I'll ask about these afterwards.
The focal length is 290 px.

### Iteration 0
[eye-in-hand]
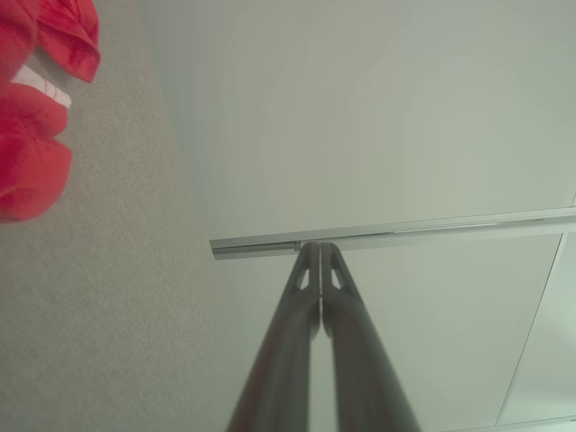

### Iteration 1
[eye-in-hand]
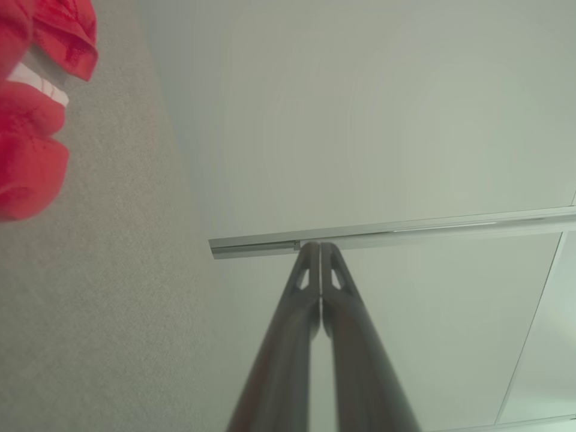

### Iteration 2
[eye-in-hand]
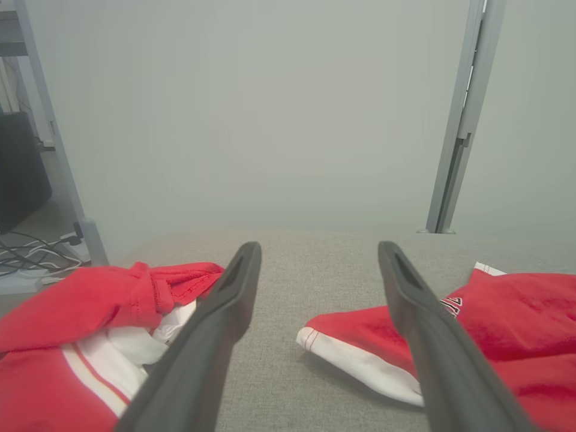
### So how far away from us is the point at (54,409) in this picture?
18.0 cm.

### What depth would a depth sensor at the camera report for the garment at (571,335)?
21.2 cm.

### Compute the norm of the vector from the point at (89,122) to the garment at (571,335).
98.1 cm.

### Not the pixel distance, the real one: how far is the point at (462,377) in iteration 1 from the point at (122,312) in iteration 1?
122.1 cm.

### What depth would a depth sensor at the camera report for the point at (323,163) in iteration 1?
70.4 cm.

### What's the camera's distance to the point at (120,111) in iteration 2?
75.8 cm.

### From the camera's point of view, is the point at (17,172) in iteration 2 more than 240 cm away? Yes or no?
No.

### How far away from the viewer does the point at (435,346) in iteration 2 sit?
6.1 cm.

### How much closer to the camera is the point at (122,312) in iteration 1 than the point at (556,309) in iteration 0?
60.3 cm.

